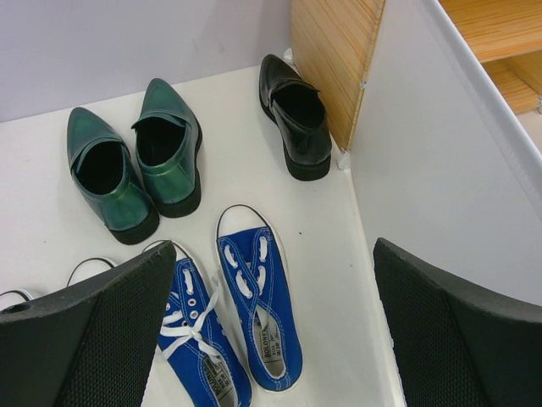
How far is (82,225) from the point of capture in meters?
0.52

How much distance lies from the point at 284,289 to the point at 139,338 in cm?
32.1

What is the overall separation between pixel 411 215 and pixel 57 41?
2.105 ft

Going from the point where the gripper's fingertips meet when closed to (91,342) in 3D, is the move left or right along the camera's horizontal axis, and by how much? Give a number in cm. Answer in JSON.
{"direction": "left", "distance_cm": 4.4}

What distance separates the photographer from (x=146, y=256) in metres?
0.12

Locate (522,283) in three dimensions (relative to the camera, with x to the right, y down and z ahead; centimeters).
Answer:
(13.3, 4.2, 17.8)

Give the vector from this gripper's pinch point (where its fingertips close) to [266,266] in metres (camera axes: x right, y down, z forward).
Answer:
(-0.010, 0.060, 0.276)

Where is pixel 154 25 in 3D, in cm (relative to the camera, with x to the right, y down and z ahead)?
(-22.0, -32.7, 59.7)

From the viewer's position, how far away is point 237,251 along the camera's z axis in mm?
427

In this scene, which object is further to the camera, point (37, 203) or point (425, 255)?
point (37, 203)

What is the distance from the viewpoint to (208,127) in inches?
24.80

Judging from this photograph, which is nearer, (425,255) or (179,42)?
(425,255)

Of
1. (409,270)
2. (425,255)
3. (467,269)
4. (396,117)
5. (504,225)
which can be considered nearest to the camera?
(409,270)

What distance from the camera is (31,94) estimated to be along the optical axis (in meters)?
0.63

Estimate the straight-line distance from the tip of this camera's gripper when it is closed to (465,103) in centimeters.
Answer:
17.5

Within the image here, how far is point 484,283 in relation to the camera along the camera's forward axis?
208 millimetres

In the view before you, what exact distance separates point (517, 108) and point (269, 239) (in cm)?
53.9

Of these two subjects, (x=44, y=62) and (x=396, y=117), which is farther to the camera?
(x=44, y=62)

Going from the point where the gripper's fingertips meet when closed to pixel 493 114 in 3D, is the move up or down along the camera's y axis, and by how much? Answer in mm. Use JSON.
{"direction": "up", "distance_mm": 72}

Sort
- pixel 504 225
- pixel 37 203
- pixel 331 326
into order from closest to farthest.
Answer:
pixel 504 225 → pixel 331 326 → pixel 37 203

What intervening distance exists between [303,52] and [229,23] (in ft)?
0.50

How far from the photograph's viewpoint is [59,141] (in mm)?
625

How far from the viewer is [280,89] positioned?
1.793 ft

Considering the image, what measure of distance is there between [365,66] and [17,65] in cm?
60.0

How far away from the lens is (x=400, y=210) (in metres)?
0.36

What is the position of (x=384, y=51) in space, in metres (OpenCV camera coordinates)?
(0.119, -0.170, 0.363)

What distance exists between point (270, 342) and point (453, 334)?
318 mm
